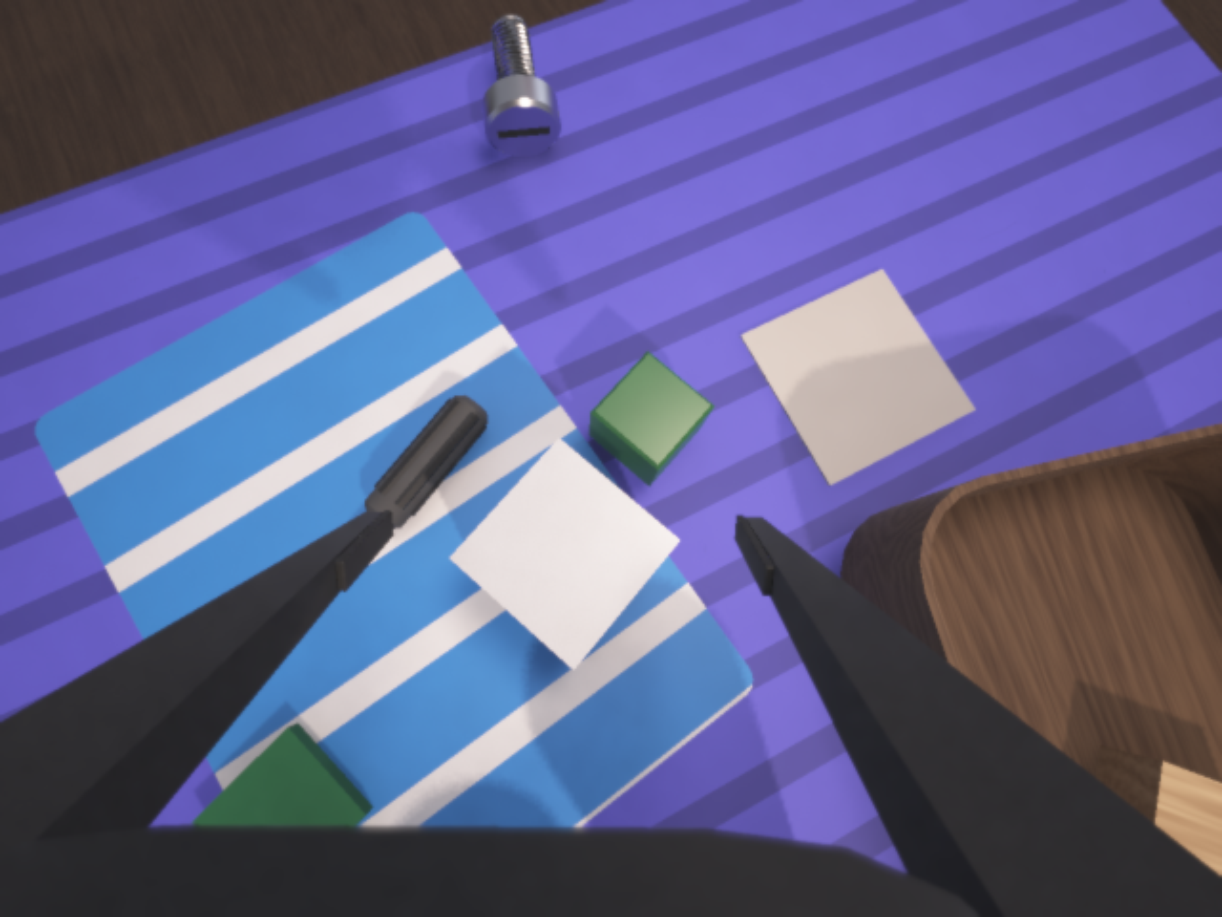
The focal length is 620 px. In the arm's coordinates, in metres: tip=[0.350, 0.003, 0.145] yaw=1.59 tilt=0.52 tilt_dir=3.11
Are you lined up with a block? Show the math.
Block: at (566, 553)
Where the gripper would land: (569, 546)
Error right in the picture ≈ -0.001 m
Error up in the picture ≈ -0.002 m
Picture right, in the arm's axes = (cos(yaw), sin(yaw)) = (cos(1.59), sin(1.59)) = (-0.019, 1.000)
Picture up, in the arm's axes = (-sin(yaw), cos(yaw)) = (-1.000, -0.019)
Move = error right × picture right + error up × picture up = -0.001 × (-0.019, 1.000) + (-0.002) × (-1.000, -0.019) = (0.002, -0.001) m
Goal = tip + move = (0.350, 0.003) + (0.002, -0.001) = (0.352, 0.002) m
Distance to move = √(0.002² + (-0.001)²) = 0.002 m
Lined up (within 0.02 m)? 0.002 < 0.02, so yes
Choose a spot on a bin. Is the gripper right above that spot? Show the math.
Bin: at (1072, 593)
Where the gripper would land: (569, 546)
Error right in the picture ≈ 0.228 m
Error up in the picture ≈ -0.010 m
Picture right, in the arm's axes = (cos(yaw), sin(yaw)) = (cos(1.59), sin(1.59)) = (-0.019, 1.000)
Picture up, in the arm's axes = (-sin(yaw), cos(yaw)) = (-1.000, -0.019)
Move = error right × picture right + error up × picture up = 0.228 × (-0.019, 1.000) + (-0.010) × (-1.000, -0.019) = (0.006, 0.228) m
Goal = tip + move = (0.350, 0.003) + (0.006, 0.228) = (0.356, 0.231) m
Distance to move = √(0.006² + 0.228²) = 0.228 m
Lined up (within 0.02 m)? 0.228 ≥ 0.02, so no
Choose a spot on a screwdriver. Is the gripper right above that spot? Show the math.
Screwdriver: at (428, 459)
Where the gripper would land: (569, 546)
Error right in the picture ≈ -0.062 m
Error up in the picture ≈ 0.040 m
Picture right, in the arm's axes = (cos(yaw), sin(yaw)) = (cos(1.59), sin(1.59)) = (-0.019, 1.000)
Picture up, in the arm's axes = (-sin(yaw), cos(yaw)) = (-1.000, -0.019)
Move = error right × picture right + error up × picture up = -0.062 × (-0.019, 1.000) + 0.040 × (-1.000, -0.019) = (-0.039, -0.063) m
Goal = tip + move = (0.350, 0.003) + (-0.039, -0.063) = (0.311, -0.060) m
Distance to move = √((-0.039)² + (-0.063)²) = 0.074 m
Lined up (within 0.02 m)? 0.074 ≥ 0.02, so no
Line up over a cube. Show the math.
Cube: at (648, 417)
Where the gripper would land: (569, 546)
Error right in the picture ≈ 0.031 m
Error up in the picture ≈ 0.056 m
Picture right, in the arm's axes = (cos(yaw), sin(yaw)) = (cos(1.59), sin(1.59)) = (-0.019, 1.000)
Picture up, in the arm's axes = (-sin(yaw), cos(yaw)) = (-1.000, -0.019)
Move = error right × picture right + error up × picture up = 0.031 × (-0.019, 1.000) + 0.056 × (-1.000, -0.019) = (-0.057, 0.030) m
Goal = tip + move = (0.350, 0.003) + (-0.057, 0.030) = (0.293, 0.033) m
Distance to move = √((-0.057)² + 0.030²) = 0.064 m
Already lined up (within 0.02 m)? 0.064 ≥ 0.02, so no
